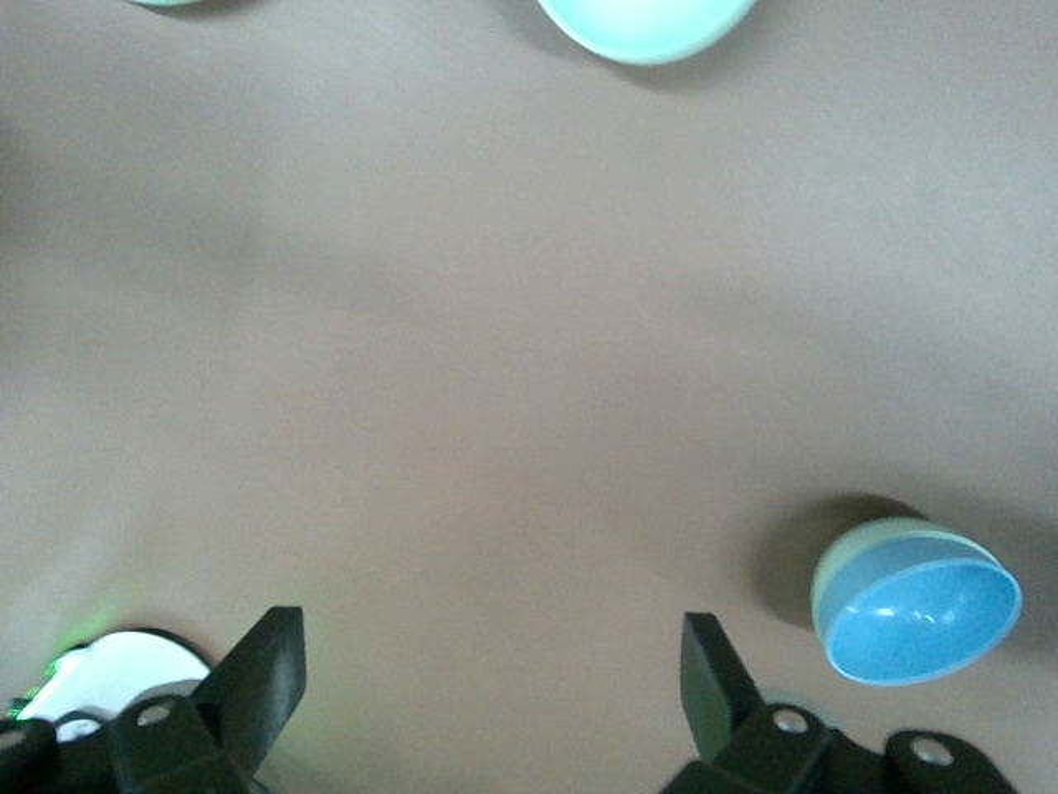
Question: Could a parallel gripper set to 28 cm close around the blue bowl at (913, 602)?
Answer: yes

